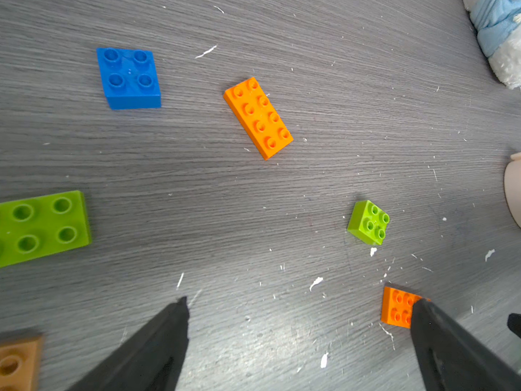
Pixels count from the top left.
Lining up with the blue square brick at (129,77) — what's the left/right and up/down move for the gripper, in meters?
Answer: Left 0.111 meters; up 0.073 meters
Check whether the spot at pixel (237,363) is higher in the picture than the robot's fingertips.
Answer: No
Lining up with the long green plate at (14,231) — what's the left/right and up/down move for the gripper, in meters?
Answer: Left 0.150 meters; up 0.007 meters
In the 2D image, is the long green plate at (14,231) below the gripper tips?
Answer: No
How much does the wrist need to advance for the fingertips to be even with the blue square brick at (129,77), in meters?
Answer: 0.110 meters
